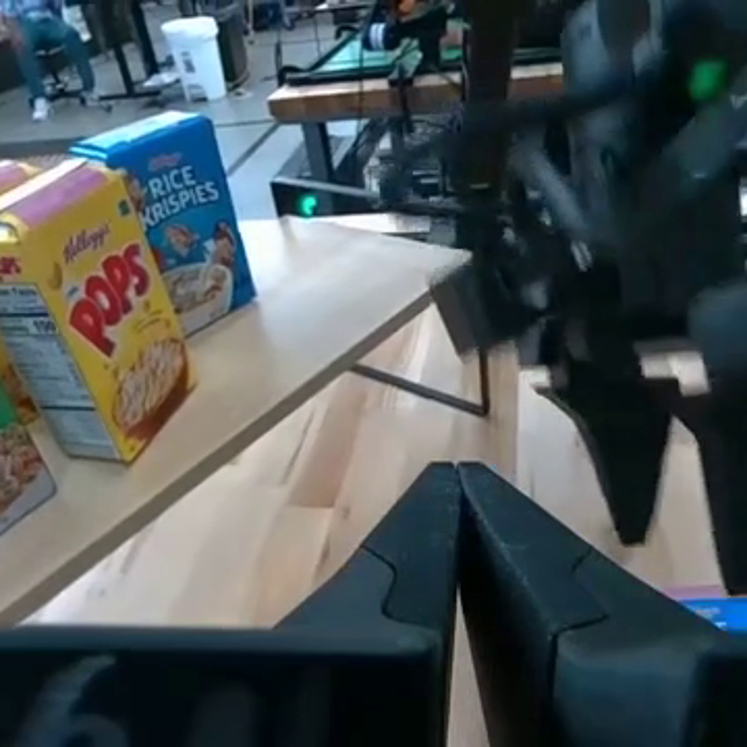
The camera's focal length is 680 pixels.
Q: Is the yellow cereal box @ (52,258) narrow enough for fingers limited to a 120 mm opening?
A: Yep
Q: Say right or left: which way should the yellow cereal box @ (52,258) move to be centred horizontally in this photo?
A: right
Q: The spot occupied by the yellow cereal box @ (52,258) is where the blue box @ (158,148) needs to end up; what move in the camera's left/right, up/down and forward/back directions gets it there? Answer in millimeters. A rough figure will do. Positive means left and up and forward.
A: (10, -79, -94)
